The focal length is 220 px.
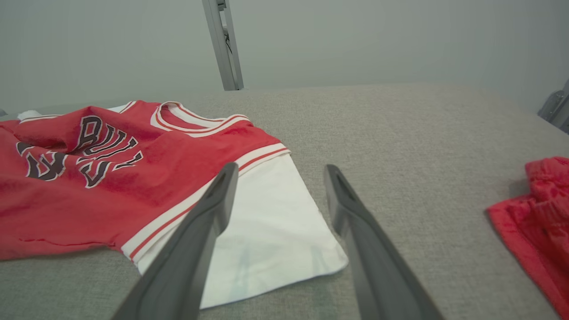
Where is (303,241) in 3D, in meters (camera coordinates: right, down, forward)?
(0.014, 0.058, 0.156)

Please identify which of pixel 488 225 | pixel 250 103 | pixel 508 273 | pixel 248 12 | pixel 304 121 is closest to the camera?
pixel 508 273

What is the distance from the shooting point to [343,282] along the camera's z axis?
137 mm

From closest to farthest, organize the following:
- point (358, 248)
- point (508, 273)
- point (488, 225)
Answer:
point (358, 248), point (508, 273), point (488, 225)

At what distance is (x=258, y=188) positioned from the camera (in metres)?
0.19

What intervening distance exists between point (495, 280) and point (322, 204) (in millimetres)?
120

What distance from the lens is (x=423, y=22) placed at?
56.2cm

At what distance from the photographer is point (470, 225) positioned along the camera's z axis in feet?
0.53

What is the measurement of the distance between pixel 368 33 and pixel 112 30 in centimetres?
72.8

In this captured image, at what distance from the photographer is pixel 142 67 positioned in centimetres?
66.5

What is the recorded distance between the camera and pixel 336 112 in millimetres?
294

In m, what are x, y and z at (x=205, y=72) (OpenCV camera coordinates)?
(-0.246, -0.271, 0.669)

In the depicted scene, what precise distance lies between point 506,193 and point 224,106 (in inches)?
13.52

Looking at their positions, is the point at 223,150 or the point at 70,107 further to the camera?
the point at 70,107

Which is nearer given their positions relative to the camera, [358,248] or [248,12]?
[358,248]

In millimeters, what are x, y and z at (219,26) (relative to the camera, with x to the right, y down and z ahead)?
(-181, -375, 598)

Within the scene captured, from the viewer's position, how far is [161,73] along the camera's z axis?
675 mm

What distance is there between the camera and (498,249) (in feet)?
0.48

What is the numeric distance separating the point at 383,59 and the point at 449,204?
22.92 inches

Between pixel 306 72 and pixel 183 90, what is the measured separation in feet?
1.32

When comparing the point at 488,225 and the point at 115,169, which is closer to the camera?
the point at 488,225

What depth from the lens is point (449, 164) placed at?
209 mm

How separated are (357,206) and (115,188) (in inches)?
8.60
